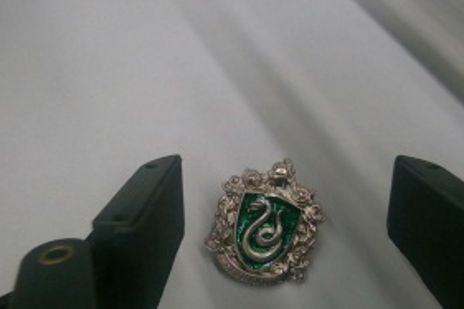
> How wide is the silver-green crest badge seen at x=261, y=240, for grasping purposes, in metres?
My estimate is 0.031m.
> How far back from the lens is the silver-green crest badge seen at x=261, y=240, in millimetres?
Its depth is about 110mm.
